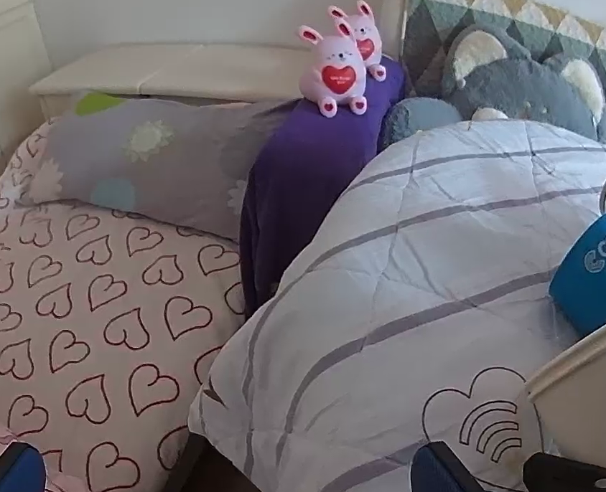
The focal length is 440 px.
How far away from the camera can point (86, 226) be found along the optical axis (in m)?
0.946

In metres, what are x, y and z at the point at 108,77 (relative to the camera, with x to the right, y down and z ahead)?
(-0.572, -0.548, 1.217)

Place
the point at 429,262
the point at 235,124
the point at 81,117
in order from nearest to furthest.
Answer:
the point at 429,262 → the point at 235,124 → the point at 81,117

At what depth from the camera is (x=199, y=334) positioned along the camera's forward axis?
2.381ft

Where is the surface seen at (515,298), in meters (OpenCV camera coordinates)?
(0.127, 0.026, 0.240)

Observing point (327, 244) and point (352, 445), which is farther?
point (327, 244)

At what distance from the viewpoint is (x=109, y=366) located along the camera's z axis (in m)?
0.675

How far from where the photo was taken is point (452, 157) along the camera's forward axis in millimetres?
355

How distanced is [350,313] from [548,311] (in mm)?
124

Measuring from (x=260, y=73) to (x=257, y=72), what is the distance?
0.65 inches

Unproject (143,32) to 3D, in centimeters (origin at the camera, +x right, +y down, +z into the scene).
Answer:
(-54.8, -82.0, 144.1)

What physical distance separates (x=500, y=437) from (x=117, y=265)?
0.829 m

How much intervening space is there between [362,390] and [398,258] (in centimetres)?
9.0

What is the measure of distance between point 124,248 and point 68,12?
125.6 centimetres

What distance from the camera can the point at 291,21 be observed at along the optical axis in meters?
1.275

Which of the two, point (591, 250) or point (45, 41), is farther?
point (45, 41)

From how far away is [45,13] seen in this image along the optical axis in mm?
1465

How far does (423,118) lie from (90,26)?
4.529ft

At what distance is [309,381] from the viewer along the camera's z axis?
215 mm

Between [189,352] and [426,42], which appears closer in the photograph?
[189,352]

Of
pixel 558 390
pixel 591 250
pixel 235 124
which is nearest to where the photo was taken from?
pixel 558 390

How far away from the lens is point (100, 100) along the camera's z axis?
1094mm

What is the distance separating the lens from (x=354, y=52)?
2.330 ft
